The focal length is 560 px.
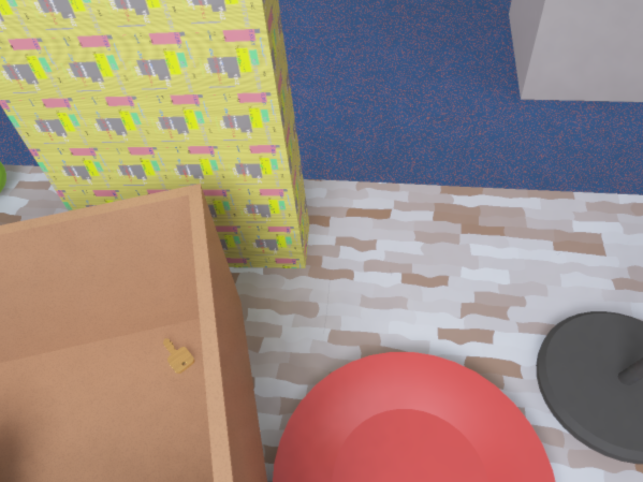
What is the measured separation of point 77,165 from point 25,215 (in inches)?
9.00

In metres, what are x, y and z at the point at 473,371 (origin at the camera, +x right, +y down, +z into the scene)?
(0.127, 0.109, 0.472)

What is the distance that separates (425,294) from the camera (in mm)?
542

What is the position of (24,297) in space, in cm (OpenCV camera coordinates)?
(-24.8, 4.7, 46.0)

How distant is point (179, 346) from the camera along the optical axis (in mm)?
523

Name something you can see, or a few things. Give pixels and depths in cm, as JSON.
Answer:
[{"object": "box", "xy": [146, 79], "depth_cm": 39.4}, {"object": "key", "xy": [178, 356], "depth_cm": 51.2}]

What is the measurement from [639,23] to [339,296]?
1635mm

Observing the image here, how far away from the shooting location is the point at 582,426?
17.31 inches

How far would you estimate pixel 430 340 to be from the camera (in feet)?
1.681

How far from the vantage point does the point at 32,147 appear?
456 millimetres

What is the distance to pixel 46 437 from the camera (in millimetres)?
478

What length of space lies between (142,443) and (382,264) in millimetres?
276

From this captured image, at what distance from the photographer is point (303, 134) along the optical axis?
1927 mm

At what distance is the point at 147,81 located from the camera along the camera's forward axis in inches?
15.55
